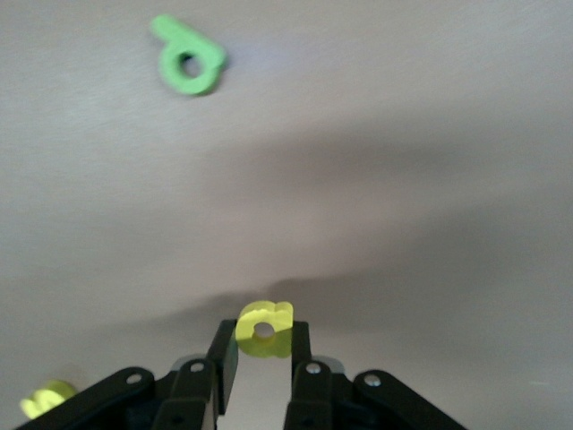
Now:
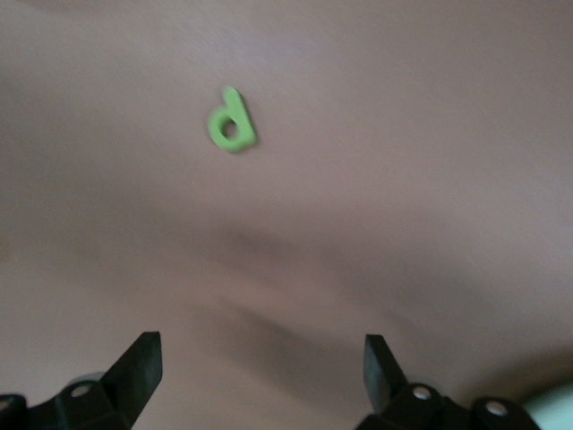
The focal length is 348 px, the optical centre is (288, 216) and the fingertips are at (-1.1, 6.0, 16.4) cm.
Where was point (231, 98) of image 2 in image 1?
[167, 30]
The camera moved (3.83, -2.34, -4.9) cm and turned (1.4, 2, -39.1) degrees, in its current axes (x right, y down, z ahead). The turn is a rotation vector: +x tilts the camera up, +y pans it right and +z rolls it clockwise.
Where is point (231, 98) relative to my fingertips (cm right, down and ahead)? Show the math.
Match in image 1: (167, 30)
Lens distortion: small
With the camera's turn undone = (167, 30) rotated by (-1.4, -2, 39.1) degrees = (297, 1)
Parallax in y = 1 - 98 = -97 px
Pixels from centre = 1 - 216 = -215 px
Depth = (focal length * move down - pixels from centre * move ahead) / parallax = (348 * (-2.34) - (-215) * (-4.9)) / (-97) = (-814.32 - 1053.5) / (-97) = -1867.82 / (-97) = 19.3 cm
Right of the camera = (x - centre x) * depth / focal length = (231 - 288) * 19.3 / 348 = -3.2 cm
Down from the camera = (y - centre y) * depth / focal length = (98 - 216) * 19.3 / 348 = -6.5 cm
Offset = (right, down, depth) - fingertips = (-3.2, -6.5, 19.3) - (-1.1, 6.0, 16.4) = (-2.1, -12.5, 2.9) cm
Between the fingers? no
